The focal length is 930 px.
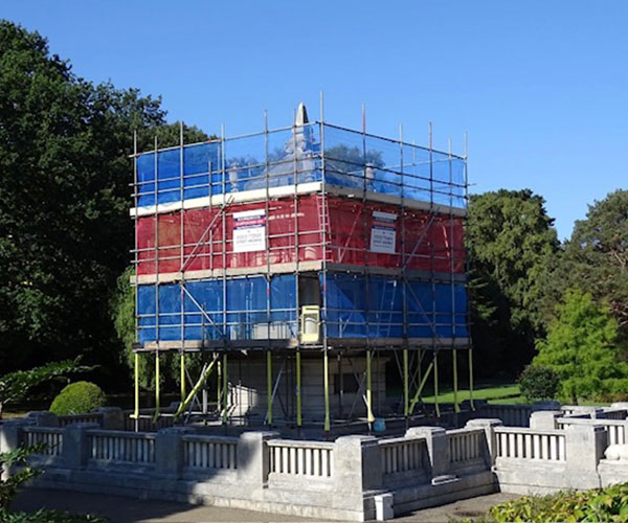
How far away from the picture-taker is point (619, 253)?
71250 mm

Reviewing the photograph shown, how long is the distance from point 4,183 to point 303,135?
20.7 m

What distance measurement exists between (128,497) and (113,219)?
89.3ft

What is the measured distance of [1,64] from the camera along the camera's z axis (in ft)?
144

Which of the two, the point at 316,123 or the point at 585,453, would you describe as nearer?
the point at 585,453

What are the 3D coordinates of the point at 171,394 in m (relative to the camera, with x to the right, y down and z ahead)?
(-7.40, 6.91, 47.94)

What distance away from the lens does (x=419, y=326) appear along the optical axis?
93.4ft

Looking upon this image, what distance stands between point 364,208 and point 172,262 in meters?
6.62

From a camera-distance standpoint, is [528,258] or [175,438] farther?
[528,258]

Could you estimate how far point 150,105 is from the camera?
2041 inches

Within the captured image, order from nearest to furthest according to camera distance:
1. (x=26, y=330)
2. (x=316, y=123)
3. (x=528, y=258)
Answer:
1. (x=316, y=123)
2. (x=26, y=330)
3. (x=528, y=258)

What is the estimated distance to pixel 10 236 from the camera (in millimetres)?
43344

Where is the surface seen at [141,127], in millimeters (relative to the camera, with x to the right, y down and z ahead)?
(-8940, -6984, 48062)

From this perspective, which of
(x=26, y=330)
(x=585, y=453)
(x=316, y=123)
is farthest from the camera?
(x=26, y=330)

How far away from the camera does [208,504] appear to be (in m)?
16.6

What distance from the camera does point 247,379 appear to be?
93.9ft

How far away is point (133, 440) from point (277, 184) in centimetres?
1051

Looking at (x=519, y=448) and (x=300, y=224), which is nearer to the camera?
(x=519, y=448)

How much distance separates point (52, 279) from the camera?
1704 inches

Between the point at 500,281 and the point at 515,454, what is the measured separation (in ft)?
204

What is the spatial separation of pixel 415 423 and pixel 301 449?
1172 centimetres

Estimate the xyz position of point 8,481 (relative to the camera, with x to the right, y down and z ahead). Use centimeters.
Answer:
(-278, 201, 843)

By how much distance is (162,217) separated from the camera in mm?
29641
